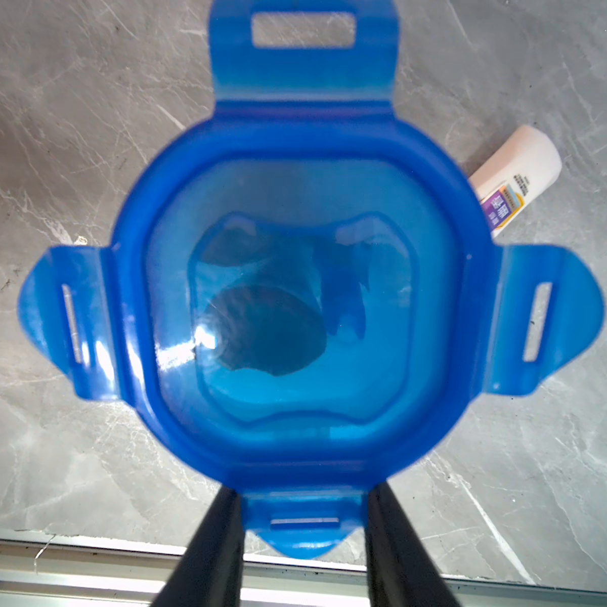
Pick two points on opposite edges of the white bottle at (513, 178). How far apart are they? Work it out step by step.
Actual size ≈ 3.4 cm
Edge pixels: (492, 155), (532, 199)
Size in the image = sqrt((532 - 492)^2 + (199 - 155)^2) = 59 px
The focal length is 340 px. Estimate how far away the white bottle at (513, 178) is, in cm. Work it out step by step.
Depth = focal length * actual size / size in the image = 340 * 3.4 / 59 = 19.6 cm
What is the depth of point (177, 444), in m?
0.08
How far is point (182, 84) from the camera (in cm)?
20.2
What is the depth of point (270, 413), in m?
0.08
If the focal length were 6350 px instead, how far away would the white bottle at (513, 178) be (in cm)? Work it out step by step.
Depth = focal length * actual size / size in the image = 6350 * 3.4 / 59 = 365.9 cm
